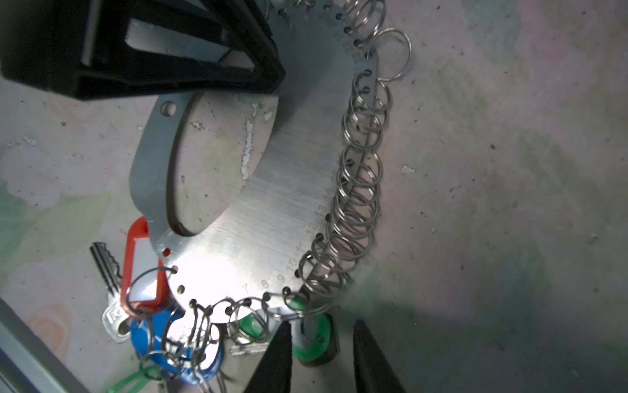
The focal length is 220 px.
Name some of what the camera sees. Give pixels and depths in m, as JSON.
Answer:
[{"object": "blue tag", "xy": [177, 340], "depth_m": 0.109}, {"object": "green tag", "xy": [312, 336], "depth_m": 0.107}, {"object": "silver key", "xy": [109, 278], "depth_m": 0.119}, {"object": "red tag", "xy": [142, 269], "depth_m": 0.115}]

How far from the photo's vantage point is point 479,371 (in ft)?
0.34

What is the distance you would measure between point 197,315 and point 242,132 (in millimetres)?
92

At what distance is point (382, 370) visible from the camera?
0.07 meters

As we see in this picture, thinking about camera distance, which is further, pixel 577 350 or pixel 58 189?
pixel 58 189

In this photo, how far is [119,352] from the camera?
0.12 meters

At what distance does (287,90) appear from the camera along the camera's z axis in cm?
12.5

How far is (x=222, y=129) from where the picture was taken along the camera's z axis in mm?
125

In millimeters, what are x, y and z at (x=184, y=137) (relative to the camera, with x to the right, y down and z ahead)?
(-77, -36, 127)

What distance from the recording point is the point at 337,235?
114mm

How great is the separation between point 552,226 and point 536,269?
22 mm

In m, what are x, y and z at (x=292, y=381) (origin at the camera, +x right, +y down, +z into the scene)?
(-0.013, 0.080, 0.107)

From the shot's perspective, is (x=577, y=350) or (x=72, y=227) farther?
(x=72, y=227)

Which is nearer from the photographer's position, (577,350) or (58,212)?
(577,350)

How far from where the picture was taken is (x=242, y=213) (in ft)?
0.39

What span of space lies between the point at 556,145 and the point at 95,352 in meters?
0.26

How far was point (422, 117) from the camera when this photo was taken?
0.389ft

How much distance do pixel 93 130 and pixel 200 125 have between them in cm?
6.6
